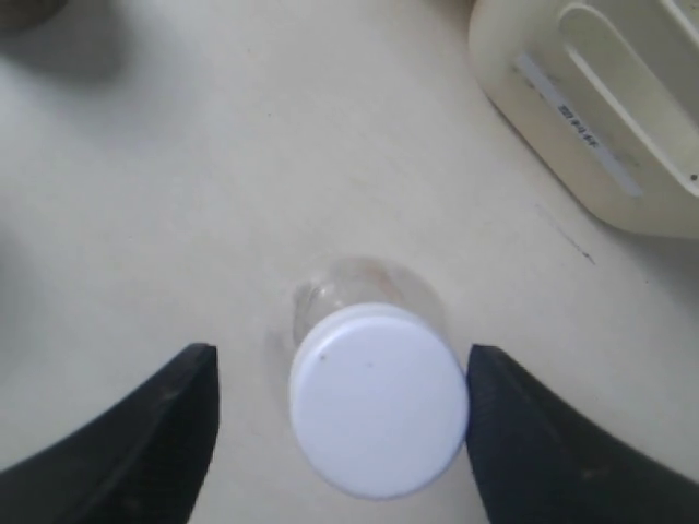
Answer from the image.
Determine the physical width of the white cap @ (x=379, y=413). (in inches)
1.5
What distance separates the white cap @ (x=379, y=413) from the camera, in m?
0.114
